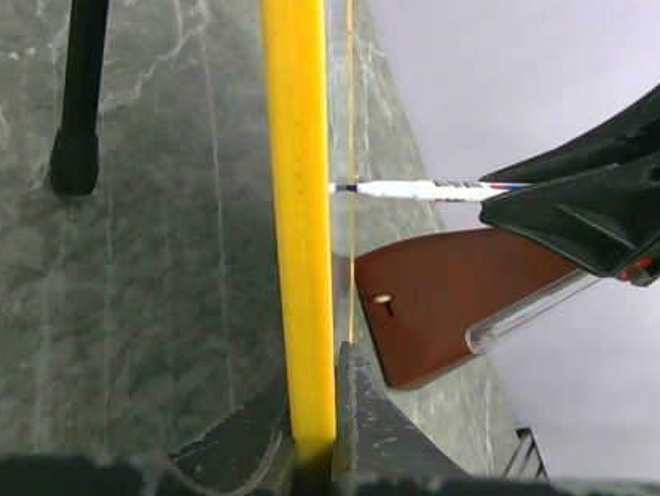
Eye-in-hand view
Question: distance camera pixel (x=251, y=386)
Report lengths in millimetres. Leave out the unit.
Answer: 328

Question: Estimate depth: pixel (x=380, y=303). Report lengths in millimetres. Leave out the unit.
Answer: 463

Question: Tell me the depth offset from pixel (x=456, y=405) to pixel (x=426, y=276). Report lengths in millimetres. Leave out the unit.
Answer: -122

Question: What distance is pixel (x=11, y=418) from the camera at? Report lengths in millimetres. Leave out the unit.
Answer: 214

